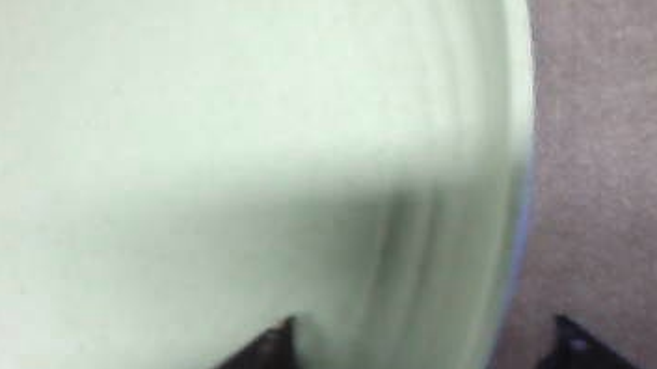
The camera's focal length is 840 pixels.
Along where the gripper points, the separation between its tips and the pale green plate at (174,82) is 39 millimetres.
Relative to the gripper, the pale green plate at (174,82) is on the left.
